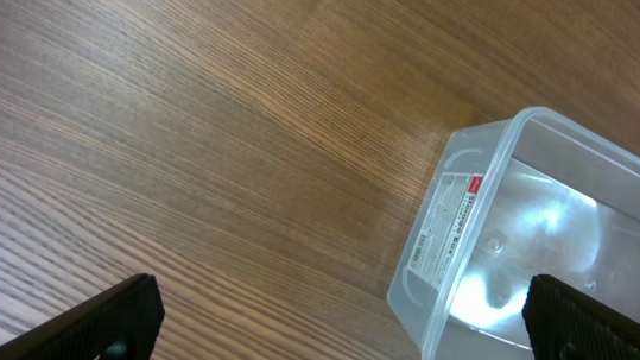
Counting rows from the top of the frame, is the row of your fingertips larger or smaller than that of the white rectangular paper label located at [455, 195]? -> The row number is larger for the fingertips.
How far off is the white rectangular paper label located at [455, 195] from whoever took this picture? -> The white rectangular paper label located at [455, 195] is at a depth of 276mm.
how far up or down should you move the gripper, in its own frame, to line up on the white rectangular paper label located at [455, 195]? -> The up/down offset of the white rectangular paper label located at [455, 195] from the tool axis, in the gripper frame, is 74mm down.
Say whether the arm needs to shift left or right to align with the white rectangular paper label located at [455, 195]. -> Relative to the gripper, the white rectangular paper label located at [455, 195] is on the right.
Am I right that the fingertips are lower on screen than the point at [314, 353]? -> No.
